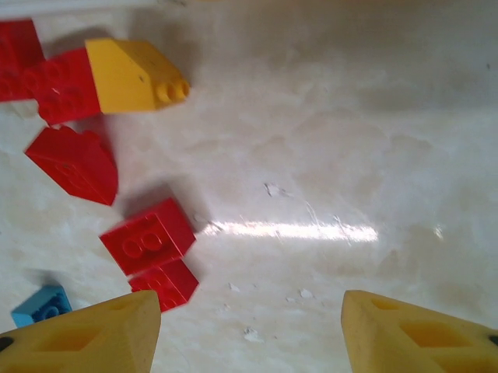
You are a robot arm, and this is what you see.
pointing line of jaws within 5.1 cm of the yellow brick seen at x=135, y=79
True or false?
Answer:
false
pointing line of jaws within 4.2 cm of the red lego seen at x=75, y=158
True or false?
Answer:
false
Along the line the hand is pointing, how far ahead of the fingertips does the yellow brick seen at x=135, y=79 lie in cm? Just the number.
Answer:
7.3
How far is the red lego seen at x=75, y=158 from where the picture was taken in cm? Just the number.
Answer:
15.7
